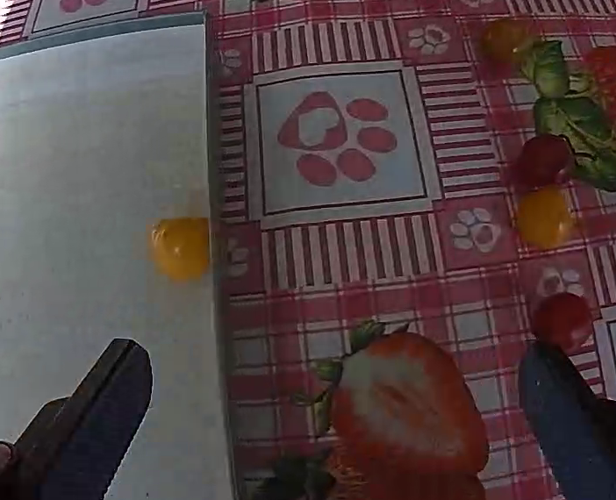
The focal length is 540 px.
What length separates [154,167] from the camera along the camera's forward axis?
21.6 centimetres

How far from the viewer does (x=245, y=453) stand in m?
0.183

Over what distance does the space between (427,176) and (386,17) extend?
86mm

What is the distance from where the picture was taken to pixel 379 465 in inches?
7.00

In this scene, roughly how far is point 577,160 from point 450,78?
0.217 ft

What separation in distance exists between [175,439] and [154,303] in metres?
0.051

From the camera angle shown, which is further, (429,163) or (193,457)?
(429,163)

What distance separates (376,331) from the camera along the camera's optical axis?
19.3 centimetres

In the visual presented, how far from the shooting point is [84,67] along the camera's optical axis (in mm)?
223

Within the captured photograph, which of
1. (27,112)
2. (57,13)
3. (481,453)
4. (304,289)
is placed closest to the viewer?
(481,453)

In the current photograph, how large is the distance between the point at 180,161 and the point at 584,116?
0.176 metres

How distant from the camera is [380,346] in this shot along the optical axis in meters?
0.191

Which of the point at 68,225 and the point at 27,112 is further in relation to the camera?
the point at 27,112

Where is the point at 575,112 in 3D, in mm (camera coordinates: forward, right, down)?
(212, 118, -59)

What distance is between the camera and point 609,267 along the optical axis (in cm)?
19.1

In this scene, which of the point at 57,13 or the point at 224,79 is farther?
the point at 57,13

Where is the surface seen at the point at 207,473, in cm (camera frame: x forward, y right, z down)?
(17.8, -3.6, 7.9)

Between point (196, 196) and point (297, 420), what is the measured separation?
0.309ft

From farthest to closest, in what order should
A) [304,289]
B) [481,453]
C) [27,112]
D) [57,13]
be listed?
[57,13] → [27,112] → [304,289] → [481,453]

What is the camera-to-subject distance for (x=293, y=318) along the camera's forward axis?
0.196m

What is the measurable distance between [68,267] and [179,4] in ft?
0.468

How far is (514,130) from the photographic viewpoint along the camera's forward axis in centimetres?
21.3

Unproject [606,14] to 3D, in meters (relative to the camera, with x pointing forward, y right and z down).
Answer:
(0.229, 0.154, -0.119)
